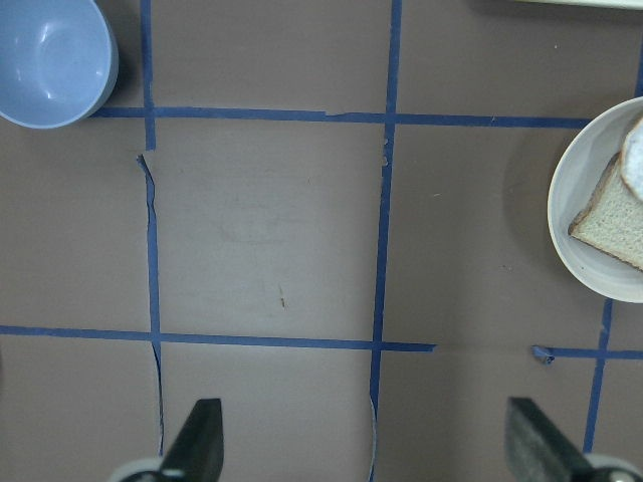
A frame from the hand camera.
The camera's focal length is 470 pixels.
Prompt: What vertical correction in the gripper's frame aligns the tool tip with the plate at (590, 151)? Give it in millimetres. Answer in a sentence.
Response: The TCP, moving up or down in the end effector's frame to center on the plate at (590, 151), needs to go 114 mm up.

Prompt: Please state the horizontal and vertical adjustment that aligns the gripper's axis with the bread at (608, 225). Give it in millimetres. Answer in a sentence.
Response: The alignment correction needed for the bread at (608, 225) in the gripper frame is 263 mm to the right and 41 mm up.

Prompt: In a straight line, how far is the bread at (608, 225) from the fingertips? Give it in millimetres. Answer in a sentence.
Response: The distance separating the bread at (608, 225) from the fingertips is 403 mm.

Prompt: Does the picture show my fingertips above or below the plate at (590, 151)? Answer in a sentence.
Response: The fingertips appear below the plate at (590, 151) in the picture.

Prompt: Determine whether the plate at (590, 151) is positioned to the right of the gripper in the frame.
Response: yes

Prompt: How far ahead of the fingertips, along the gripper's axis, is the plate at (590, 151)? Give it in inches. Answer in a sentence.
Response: Along the gripper's pointing direction, the plate at (590, 151) lies ahead of the fingertips by 12.5 in.

